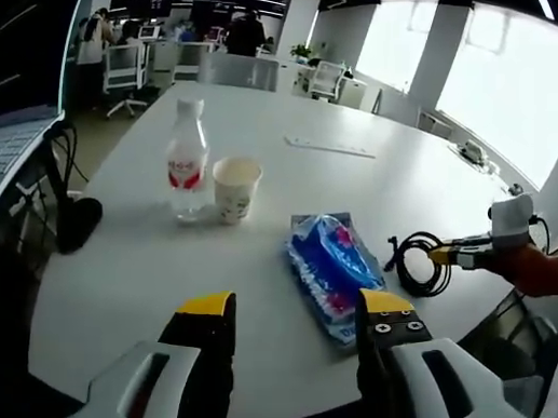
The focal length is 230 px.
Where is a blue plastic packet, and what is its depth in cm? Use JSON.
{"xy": [334, 265], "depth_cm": 27.3}
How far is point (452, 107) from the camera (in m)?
2.261
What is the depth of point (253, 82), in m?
1.080
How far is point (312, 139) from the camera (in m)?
0.670
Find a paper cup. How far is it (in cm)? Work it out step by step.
Pixel: (235, 174)
Edges: (237, 158), (237, 223)
Span in the image = 223 − 158 = 65 px
Physical span ≈ 9.6 cm
Depth = focal length × physical span ÷ span in the image = 230 × 9.6 ÷ 65 = 34.0 cm
